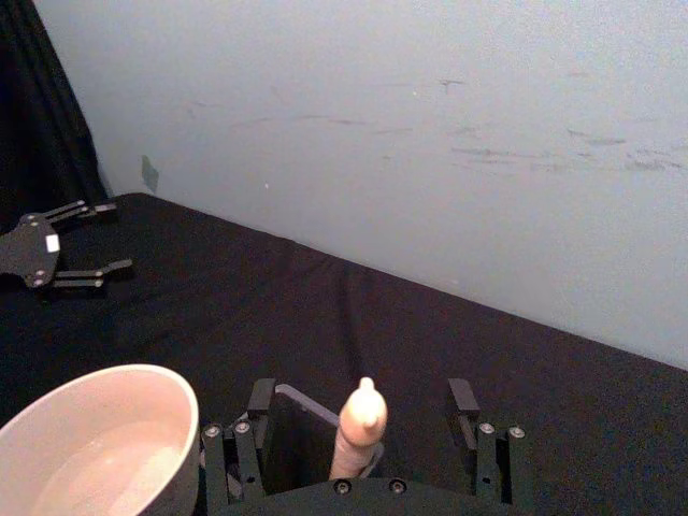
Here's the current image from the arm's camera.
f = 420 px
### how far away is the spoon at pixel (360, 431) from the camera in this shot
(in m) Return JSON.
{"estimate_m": 0.150}

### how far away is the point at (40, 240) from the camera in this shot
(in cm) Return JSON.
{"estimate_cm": 35.5}

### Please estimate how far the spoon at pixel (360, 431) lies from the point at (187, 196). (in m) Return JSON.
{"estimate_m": 0.683}

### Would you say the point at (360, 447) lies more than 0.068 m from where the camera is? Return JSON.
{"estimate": true}

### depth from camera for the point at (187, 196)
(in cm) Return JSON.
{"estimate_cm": 74.8}

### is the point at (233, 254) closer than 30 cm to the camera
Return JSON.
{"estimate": false}

